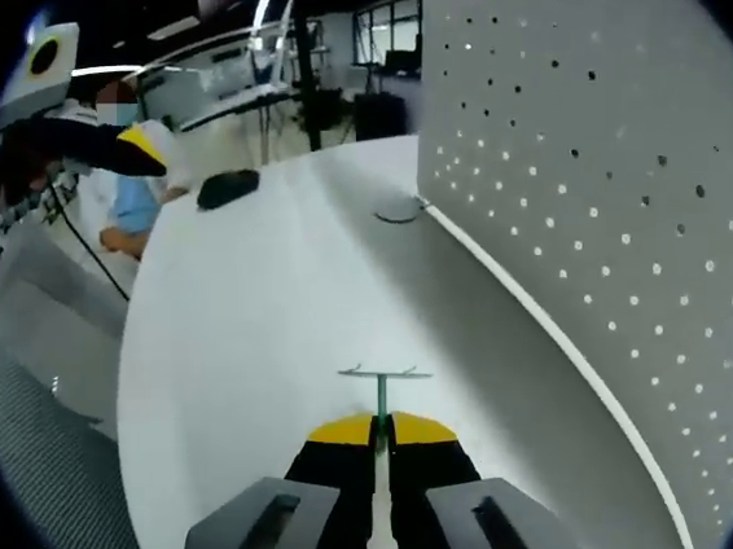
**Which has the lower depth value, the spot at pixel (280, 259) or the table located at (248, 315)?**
table located at (248, 315)

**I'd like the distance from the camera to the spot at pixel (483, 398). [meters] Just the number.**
0.148

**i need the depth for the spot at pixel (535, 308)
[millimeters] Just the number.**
188

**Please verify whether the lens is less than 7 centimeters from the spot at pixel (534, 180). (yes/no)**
No.

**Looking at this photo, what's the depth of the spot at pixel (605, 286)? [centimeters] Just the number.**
12.0

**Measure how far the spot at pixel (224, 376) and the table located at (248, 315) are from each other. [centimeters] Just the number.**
5.4

